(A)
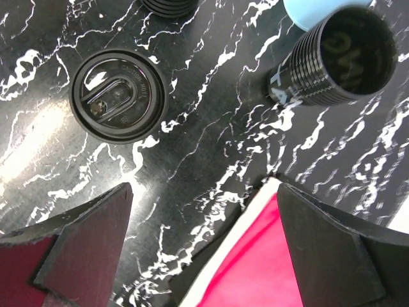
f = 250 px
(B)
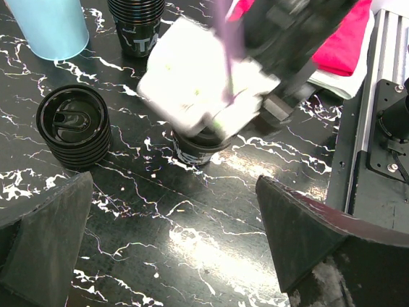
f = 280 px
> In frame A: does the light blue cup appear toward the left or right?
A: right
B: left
A
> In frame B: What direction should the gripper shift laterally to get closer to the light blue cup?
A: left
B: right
A
